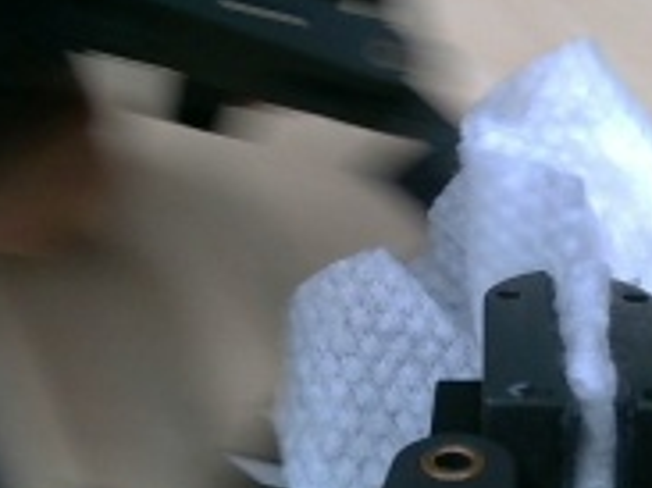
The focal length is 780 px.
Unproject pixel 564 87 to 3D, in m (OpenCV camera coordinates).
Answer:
(0.030, -0.020, 0.096)

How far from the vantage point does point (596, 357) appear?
0.080m

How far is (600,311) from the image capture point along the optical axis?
8.6 cm

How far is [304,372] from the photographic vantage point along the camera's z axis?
0.099m

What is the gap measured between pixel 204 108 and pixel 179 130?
0.315 ft

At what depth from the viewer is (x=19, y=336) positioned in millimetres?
190

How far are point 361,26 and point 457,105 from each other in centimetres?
9.1

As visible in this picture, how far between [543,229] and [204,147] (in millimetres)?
141

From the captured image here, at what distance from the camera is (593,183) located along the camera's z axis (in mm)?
93

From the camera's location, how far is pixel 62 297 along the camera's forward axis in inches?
7.67

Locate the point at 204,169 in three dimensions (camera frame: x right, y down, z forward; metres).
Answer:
(-0.030, -0.019, 0.214)

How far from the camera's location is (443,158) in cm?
12.3

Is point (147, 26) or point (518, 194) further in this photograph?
point (147, 26)

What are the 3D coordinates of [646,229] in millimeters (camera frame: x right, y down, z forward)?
(41, -2, 94)

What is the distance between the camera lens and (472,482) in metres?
0.062

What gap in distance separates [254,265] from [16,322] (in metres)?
0.055

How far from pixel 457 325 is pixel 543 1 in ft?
0.555

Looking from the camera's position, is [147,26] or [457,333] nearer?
[457,333]

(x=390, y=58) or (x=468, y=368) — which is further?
(x=390, y=58)

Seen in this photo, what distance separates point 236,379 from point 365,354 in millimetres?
78

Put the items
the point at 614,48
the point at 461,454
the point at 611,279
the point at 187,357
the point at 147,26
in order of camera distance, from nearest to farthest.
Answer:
the point at 461,454
the point at 611,279
the point at 147,26
the point at 187,357
the point at 614,48

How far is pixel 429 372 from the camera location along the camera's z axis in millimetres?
94

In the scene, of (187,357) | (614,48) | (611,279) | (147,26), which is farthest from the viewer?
(614,48)
